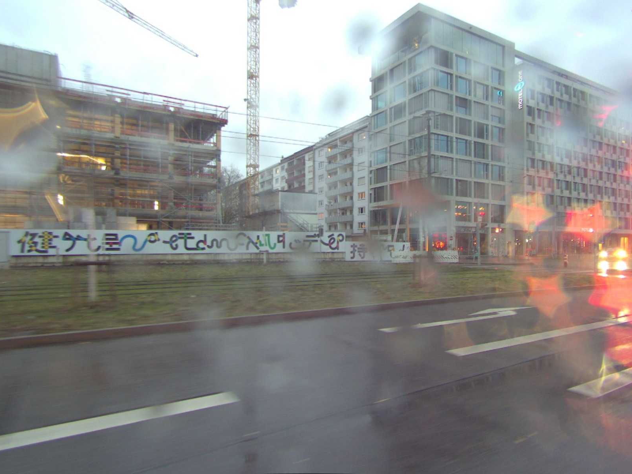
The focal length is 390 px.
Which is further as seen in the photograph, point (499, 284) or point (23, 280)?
point (23, 280)

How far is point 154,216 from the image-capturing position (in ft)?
132

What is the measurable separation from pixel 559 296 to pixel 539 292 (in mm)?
907

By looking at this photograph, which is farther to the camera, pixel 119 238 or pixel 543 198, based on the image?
pixel 543 198

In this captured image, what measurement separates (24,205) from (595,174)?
308 ft

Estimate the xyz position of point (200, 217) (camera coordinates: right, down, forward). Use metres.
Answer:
(-12.85, -2.11, 43.12)

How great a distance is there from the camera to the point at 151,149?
44074mm

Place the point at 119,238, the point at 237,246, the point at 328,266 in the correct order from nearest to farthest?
the point at 328,266 → the point at 119,238 → the point at 237,246

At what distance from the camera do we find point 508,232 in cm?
6659

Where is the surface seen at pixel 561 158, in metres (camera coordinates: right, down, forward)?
(44.69, -13.67, 71.56)

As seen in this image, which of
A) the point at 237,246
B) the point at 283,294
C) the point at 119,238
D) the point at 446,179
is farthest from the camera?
the point at 446,179

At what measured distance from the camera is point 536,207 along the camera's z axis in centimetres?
6772

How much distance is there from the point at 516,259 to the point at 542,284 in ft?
63.9

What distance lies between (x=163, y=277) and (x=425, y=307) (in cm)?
1149

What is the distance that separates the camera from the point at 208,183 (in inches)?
1759

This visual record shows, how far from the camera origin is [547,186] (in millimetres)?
69407

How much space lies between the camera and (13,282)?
14446 mm

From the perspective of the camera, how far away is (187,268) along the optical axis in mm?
21228

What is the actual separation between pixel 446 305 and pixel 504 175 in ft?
213

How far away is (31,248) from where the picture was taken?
3086 centimetres

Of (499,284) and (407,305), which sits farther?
(499,284)

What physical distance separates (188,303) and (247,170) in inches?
2440

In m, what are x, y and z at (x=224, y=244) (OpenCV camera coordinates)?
(-8.67, 0.69, 36.90)
